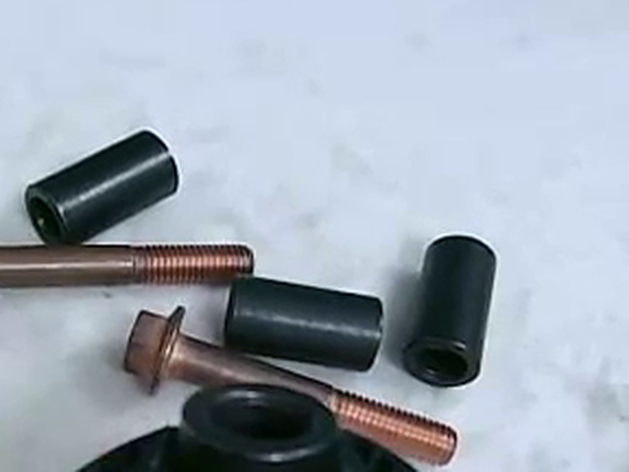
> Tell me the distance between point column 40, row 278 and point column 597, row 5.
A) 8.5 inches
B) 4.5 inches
A)
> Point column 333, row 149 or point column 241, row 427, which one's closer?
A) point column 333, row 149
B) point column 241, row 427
B)
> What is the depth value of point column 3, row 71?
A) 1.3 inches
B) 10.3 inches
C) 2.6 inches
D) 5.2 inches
B)
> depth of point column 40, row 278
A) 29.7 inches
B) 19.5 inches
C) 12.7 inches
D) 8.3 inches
D)
